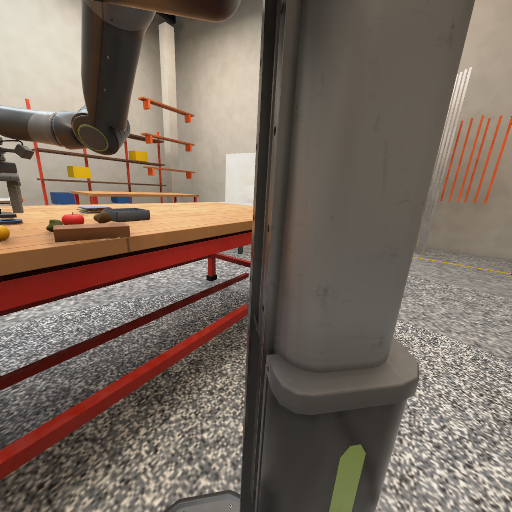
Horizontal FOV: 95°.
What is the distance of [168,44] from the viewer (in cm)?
679.3

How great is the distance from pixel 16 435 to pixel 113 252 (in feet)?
3.215

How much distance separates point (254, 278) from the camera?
0.742ft

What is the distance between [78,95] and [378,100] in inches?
357.34

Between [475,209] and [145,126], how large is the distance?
9495 millimetres

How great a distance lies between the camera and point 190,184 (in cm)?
908.1

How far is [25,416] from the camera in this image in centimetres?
104.9

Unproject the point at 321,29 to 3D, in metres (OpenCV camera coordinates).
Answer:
(0.031, -0.108, 0.112)

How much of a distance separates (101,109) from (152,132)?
942.6cm

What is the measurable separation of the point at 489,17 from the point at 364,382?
22.971 feet

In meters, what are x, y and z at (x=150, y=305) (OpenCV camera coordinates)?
(-0.926, 0.435, 2.057)

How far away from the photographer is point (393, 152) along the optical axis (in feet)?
0.401

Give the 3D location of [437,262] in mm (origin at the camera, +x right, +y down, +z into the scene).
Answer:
(3083, 110, 3979)

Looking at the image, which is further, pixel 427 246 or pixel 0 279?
pixel 427 246

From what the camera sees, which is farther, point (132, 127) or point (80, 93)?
point (132, 127)

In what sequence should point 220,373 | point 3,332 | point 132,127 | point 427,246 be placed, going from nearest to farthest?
point 220,373, point 3,332, point 427,246, point 132,127

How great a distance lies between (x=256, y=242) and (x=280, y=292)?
0.067 metres

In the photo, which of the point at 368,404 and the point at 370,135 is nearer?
the point at 370,135

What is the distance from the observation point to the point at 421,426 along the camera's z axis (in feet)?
3.631

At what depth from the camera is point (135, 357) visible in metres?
1.438

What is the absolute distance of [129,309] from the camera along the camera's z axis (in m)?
1.973

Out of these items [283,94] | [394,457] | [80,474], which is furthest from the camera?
[394,457]

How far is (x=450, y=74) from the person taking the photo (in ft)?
0.387
